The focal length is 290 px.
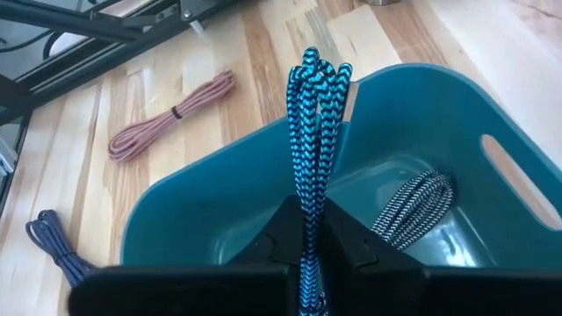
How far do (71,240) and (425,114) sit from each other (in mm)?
338

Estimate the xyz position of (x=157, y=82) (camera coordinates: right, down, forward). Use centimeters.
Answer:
(-14.6, -8.9, 33.6)

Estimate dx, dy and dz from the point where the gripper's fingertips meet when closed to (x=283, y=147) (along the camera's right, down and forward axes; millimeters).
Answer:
(-10, -25, 61)

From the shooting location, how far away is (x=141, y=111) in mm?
326

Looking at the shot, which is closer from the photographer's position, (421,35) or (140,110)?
(421,35)

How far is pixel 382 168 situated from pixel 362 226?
12.9 cm

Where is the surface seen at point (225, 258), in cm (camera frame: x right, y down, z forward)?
(-4.2, 7.5, 21.5)

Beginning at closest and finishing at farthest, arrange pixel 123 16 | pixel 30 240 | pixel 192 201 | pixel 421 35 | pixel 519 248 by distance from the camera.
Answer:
pixel 519 248, pixel 192 201, pixel 421 35, pixel 30 240, pixel 123 16

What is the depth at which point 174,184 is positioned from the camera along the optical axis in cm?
17.3

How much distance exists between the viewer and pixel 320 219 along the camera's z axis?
8.7cm

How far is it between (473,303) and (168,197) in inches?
6.75

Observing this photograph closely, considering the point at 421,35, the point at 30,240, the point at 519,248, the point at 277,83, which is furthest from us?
the point at 30,240

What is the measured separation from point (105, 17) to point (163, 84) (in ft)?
0.373

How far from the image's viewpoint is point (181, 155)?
0.276 metres

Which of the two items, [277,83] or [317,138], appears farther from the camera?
[277,83]

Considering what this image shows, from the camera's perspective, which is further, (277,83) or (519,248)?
(277,83)

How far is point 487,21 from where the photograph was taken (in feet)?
0.694

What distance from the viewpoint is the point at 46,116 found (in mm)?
404

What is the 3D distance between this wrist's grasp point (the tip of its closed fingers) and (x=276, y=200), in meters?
0.104

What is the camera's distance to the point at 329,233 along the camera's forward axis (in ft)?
0.251

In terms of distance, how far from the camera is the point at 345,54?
0.250 m

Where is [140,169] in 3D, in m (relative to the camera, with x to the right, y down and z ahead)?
(-0.143, 0.012, 0.289)

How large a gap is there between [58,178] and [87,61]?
6.45 inches

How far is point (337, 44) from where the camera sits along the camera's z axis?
10.15 inches

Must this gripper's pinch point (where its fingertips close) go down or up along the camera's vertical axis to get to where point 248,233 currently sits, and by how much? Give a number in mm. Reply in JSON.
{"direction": "down", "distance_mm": 38}

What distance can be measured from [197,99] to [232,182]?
13.3 cm

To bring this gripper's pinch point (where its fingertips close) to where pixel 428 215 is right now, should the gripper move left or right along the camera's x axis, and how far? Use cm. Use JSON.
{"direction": "right", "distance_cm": 7.5}
